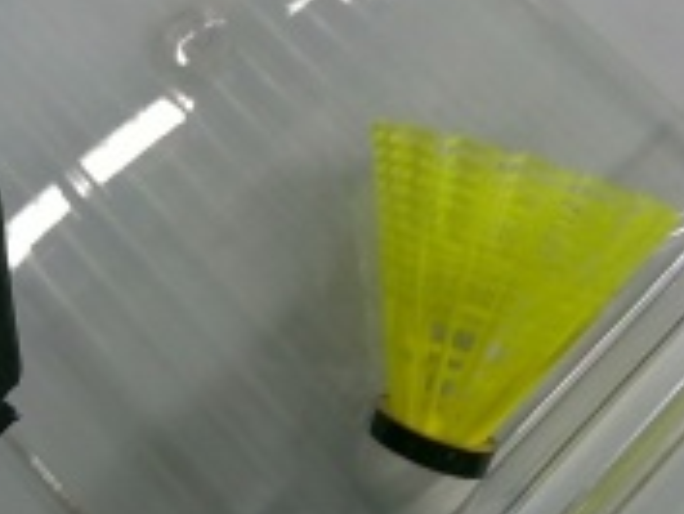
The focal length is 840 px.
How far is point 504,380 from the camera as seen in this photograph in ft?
0.535

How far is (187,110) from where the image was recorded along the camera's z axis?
0.207 metres

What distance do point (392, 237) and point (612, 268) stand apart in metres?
0.044

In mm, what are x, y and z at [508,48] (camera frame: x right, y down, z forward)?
(43, -55, 215)

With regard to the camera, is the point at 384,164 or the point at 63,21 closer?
the point at 384,164

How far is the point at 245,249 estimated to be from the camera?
0.202 meters

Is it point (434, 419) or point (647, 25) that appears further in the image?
point (647, 25)

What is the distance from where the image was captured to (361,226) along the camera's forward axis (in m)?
0.205

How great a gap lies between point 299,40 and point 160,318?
0.078m

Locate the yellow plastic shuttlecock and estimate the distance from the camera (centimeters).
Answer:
(496, 291), 16.5 centimeters

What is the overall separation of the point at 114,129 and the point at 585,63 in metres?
0.122

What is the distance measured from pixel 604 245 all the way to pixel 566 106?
0.194 ft

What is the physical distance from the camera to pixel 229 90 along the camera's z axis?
0.685 ft

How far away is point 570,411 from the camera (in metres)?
0.201

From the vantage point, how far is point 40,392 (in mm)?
194

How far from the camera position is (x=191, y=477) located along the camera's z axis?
0.634 ft

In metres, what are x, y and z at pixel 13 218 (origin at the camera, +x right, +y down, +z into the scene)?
(-0.078, -0.009, 0.200)
